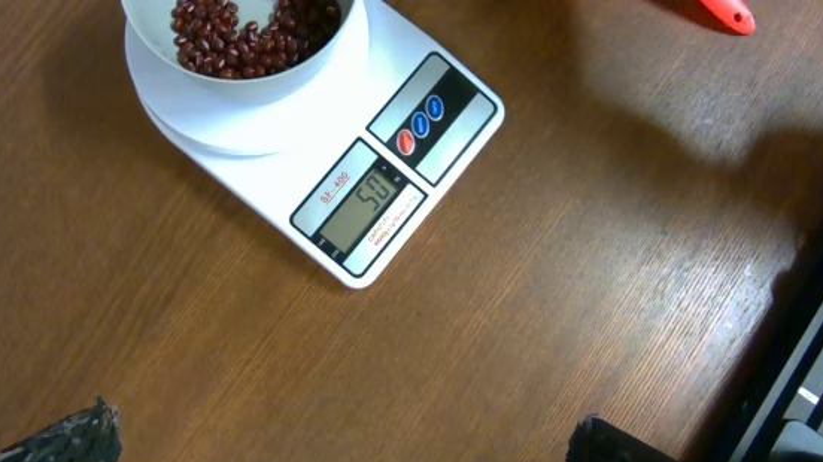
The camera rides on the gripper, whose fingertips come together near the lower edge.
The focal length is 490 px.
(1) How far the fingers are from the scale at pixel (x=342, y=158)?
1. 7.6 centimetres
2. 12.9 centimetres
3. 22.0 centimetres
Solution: 3.
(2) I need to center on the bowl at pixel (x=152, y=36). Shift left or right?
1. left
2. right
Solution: 1.
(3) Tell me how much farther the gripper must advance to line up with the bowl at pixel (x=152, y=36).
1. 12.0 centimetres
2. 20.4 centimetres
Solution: 2.
